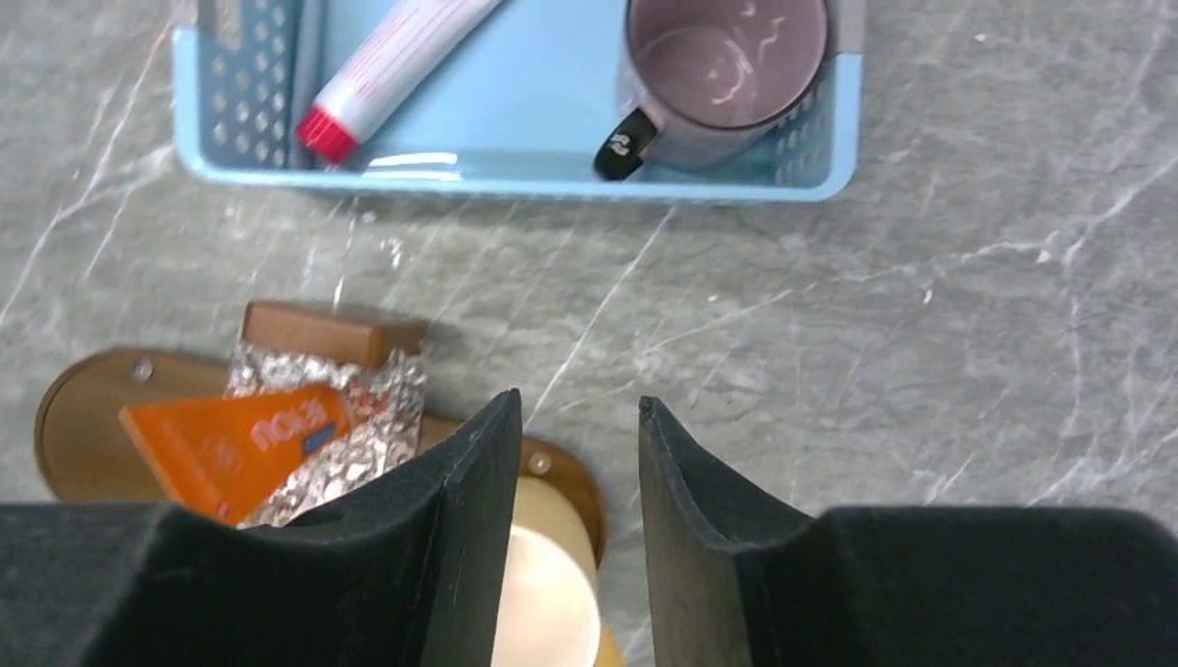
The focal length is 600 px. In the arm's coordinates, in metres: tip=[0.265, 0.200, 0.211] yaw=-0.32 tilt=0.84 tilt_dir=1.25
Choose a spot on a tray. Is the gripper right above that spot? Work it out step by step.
Tray: at (496, 132)
Where the gripper would land: (591, 351)
Error right in the picture ≈ -0.054 m
Error up in the picture ≈ 0.123 m
Picture right, in the arm's axes = (cos(yaw), sin(yaw)) = (cos(-0.32), sin(-0.32)) = (0.949, -0.315)
Picture up, in the arm's axes = (-sin(yaw), cos(yaw)) = (0.315, 0.949)
Move = error right * picture right + error up * picture up = -0.054 * (0.949, -0.315) + 0.123 * (0.315, 0.949) = (-0.013, 0.134) m
New position = tip + move = (0.265, 0.200) + (-0.013, 0.134) = (0.252, 0.334) m
Distance to move = sqrt((-0.013)^2 + 0.134^2) = 0.135 m
Lined up (within 0.02 m)? 0.135 >= 0.02, so no
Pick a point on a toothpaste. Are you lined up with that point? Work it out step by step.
Toothpaste: at (414, 38)
Where the gripper would land: (591, 351)
Error right in the picture ≈ -0.093 m
Error up in the picture ≈ 0.166 m
Picture right, in the arm's axes = (cos(yaw), sin(yaw)) = (cos(-0.32), sin(-0.32)) = (0.949, -0.315)
Picture up, in the arm's axes = (-sin(yaw), cos(yaw)) = (0.315, 0.949)
Move = error right * picture right + error up * picture up = -0.093 * (0.949, -0.315) + 0.166 * (0.315, 0.949) = (-0.036, 0.187) m
New position = tip + move = (0.265, 0.200) + (-0.036, 0.187) = (0.229, 0.387) m
Distance to move = sqrt((-0.036)^2 + 0.187^2) = 0.190 m
Lined up (within 0.02 m)? 0.190 >= 0.02, so no
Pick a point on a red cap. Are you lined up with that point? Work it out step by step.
Red cap: at (325, 138)
Where the gripper would land: (591, 351)
Error right in the picture ≈ -0.137 m
Error up in the picture ≈ 0.112 m
Picture right, in the arm's axes = (cos(yaw), sin(yaw)) = (cos(-0.32), sin(-0.32)) = (0.949, -0.315)
Picture up, in the arm's axes = (-sin(yaw), cos(yaw)) = (0.315, 0.949)
Move = error right * picture right + error up * picture up = -0.137 * (0.949, -0.315) + 0.112 * (0.315, 0.949) = (-0.095, 0.149) m
New position = tip + move = (0.265, 0.200) + (-0.095, 0.149) = (0.170, 0.349) m
Distance to move = sqrt((-0.095)^2 + 0.149^2) = 0.177 m
Lined up (within 0.02 m)? 0.177 >= 0.02, so no
